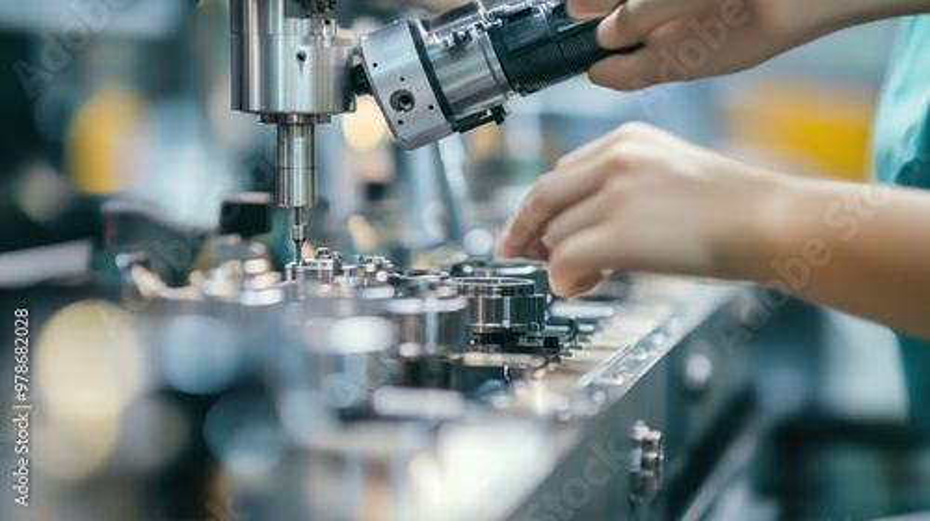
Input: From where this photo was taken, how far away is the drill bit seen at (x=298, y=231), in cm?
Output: approximately 102.0 cm
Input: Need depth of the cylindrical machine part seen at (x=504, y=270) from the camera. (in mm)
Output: approximately 1130 mm
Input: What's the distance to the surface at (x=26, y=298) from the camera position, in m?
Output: approximately 0.984 m
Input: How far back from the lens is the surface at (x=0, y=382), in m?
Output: approximately 0.987 m
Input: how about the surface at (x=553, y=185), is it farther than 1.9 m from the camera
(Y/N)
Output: N
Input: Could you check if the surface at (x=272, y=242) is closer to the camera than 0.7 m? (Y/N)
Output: N
